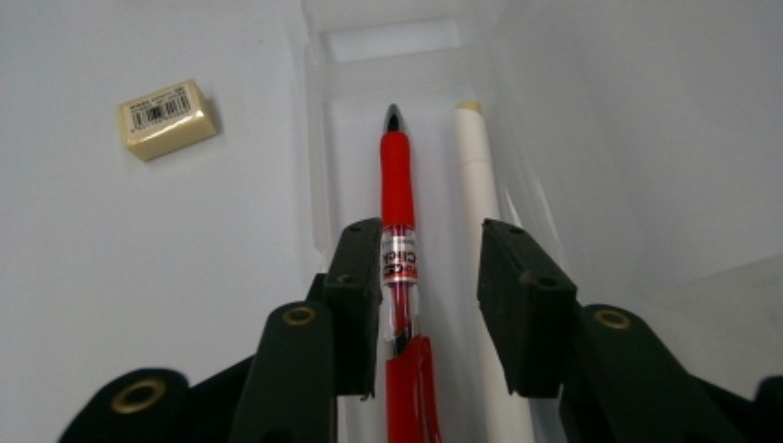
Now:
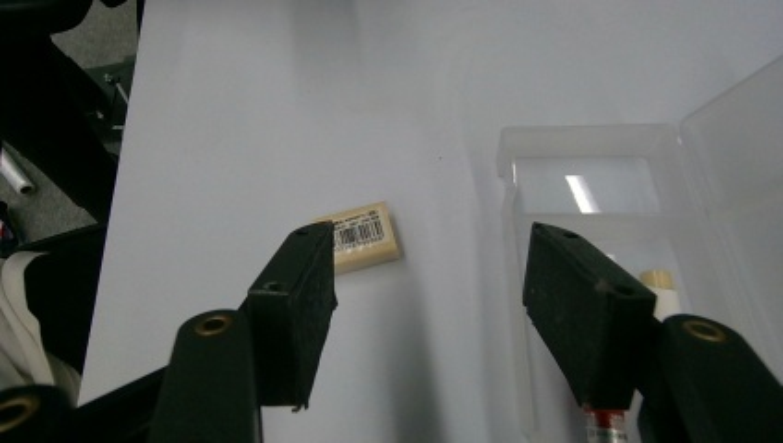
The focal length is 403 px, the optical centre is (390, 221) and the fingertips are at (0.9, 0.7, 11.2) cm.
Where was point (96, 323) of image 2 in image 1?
out of view
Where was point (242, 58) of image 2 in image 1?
out of view
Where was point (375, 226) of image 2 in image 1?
[182, 100]
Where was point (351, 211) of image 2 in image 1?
[158, 91]
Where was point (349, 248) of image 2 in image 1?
[155, 124]
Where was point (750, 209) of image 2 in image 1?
[520, 28]
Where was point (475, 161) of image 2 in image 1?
[294, 40]
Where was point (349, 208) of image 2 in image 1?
[156, 90]
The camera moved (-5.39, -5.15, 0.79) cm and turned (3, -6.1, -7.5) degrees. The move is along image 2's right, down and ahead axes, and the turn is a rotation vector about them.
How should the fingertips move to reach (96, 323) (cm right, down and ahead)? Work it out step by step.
Same point in image 1: out of view, so can't triangulate
Depth ≈ 16.7 cm
Right of the camera = (x - centre x) * depth / focal length = (96 - 390) * 16.7 / 403 = -12.2 cm
Down from the camera = (y - centre y) * depth / focal length = (323 - 221) * 16.7 / 403 = 4.2 cm
Offset = (right, down, depth) - fingertips = (-12.2, 4.2, 16.7) - (0.9, 0.7, 11.2) = (-13.1, 3.5, 5.5) cm
Would closing now pinch that exact spot? no
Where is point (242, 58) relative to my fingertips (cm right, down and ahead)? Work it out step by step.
Same point in image 1: out of view, so can't triangulate
Depth ≈ 23.3 cm
Right of the camera = (x - centre x) * depth / focal length = (242 - 390) * 23.3 / 403 = -8.6 cm
Down from the camera = (y - centre y) * depth / focal length = (58 - 221) * 23.3 / 403 = -9.4 cm
Offset = (right, down, depth) - fingertips = (-8.6, -9.4, 23.3) - (0.9, 0.7, 11.2) = (-9.5, -10.1, 12.1) cm
Would closing now pinch that exact spot? no
